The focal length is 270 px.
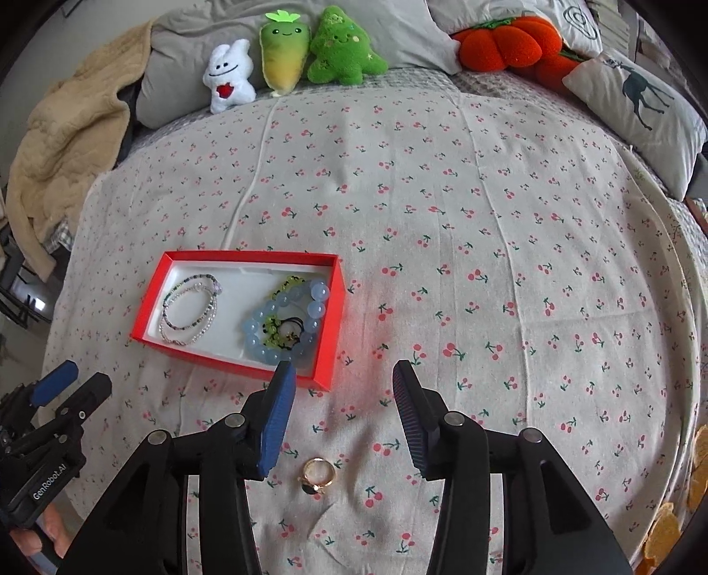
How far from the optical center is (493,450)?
0.063 meters

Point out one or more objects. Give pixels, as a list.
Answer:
- orange pumpkin cushion (500, 42)
- open red box (328, 340)
- gold ring (317, 473)
- deer-print pillow (632, 115)
- green bead bracelet (283, 288)
- pale blue bead bracelet (319, 301)

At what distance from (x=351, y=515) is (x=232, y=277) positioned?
220 millimetres

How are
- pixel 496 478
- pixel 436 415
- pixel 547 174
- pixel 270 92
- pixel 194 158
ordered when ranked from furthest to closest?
pixel 270 92 > pixel 194 158 > pixel 547 174 > pixel 496 478 > pixel 436 415

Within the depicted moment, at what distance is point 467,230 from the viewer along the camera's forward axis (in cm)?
25.0

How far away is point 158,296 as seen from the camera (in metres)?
0.222

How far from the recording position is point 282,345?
19.5 cm

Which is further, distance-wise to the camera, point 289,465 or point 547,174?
point 547,174

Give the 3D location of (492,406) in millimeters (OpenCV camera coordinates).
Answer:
(113, 83, 177)

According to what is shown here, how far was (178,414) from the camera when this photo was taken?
0.207 meters

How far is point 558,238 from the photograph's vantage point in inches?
9.05

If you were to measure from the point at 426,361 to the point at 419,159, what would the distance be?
0.824ft

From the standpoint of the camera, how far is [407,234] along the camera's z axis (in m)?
0.256

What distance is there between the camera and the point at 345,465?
177 millimetres

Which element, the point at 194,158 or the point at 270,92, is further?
the point at 270,92

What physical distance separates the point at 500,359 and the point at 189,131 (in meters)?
0.596

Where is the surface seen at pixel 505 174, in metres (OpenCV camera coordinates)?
(0.205, -0.160, 0.280)

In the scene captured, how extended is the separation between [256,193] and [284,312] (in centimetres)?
19.9
